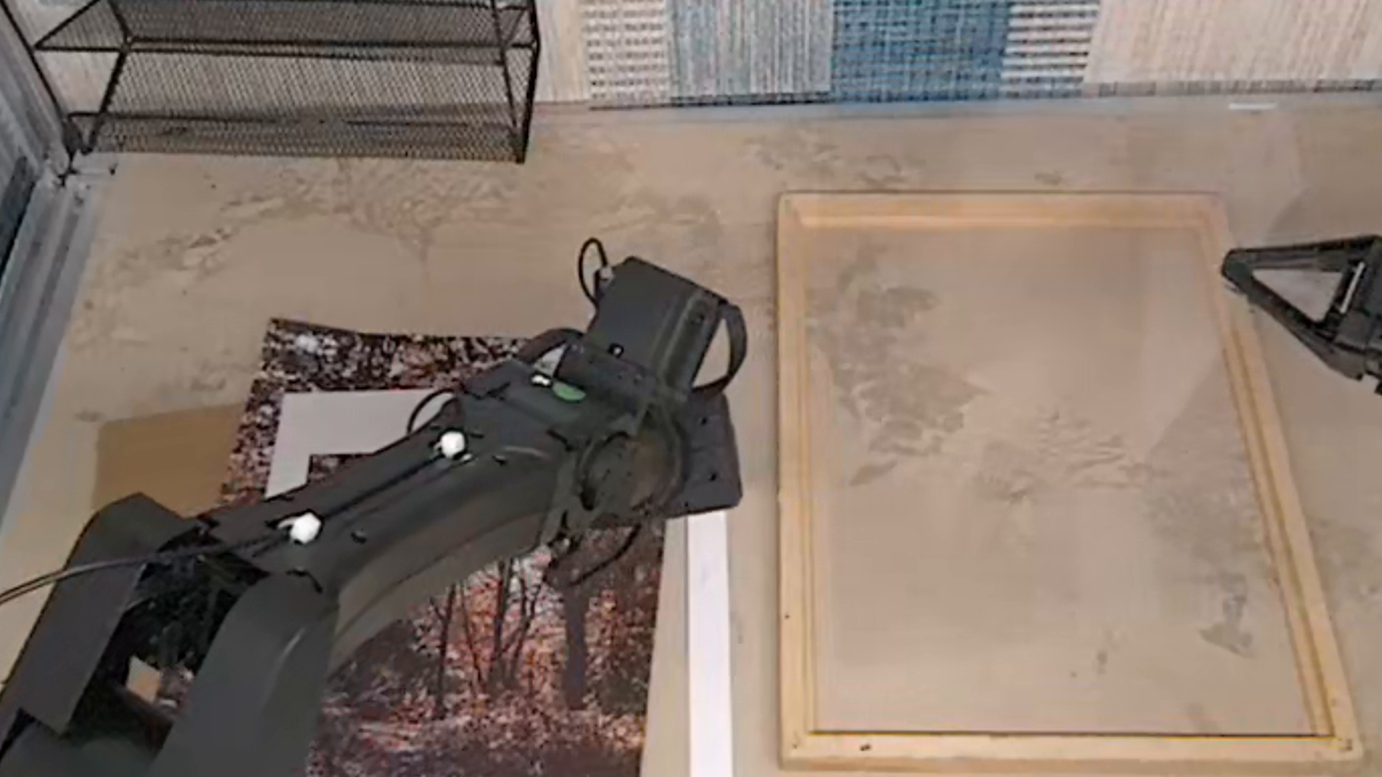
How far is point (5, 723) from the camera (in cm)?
50.3
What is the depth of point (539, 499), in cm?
65.6
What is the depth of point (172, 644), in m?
0.54
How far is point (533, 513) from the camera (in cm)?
65.6
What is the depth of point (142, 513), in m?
0.52
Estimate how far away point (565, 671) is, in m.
0.93
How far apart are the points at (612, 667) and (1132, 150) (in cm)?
59.0
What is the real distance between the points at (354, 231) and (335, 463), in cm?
21.2
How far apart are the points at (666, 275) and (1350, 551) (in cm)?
51.8
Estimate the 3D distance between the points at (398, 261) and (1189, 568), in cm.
60.0
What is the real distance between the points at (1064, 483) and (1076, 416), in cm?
5.3
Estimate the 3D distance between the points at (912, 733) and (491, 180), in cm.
54.1
